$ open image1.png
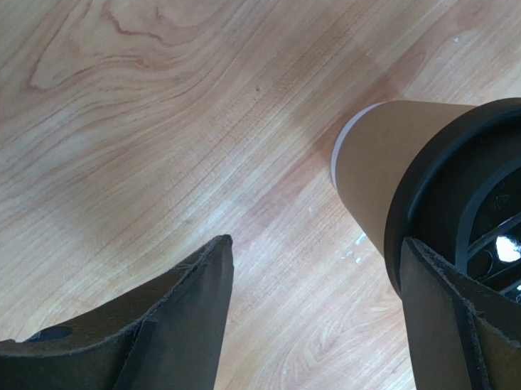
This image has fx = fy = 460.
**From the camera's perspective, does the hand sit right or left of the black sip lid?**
Left

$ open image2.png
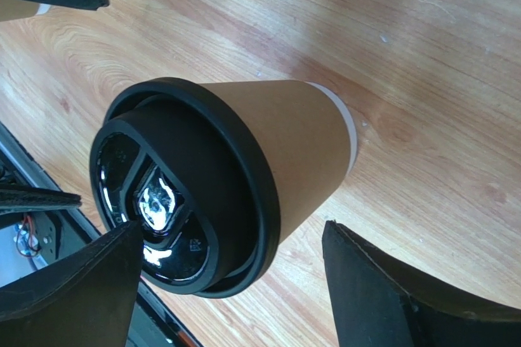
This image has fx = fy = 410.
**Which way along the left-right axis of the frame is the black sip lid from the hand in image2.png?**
Left

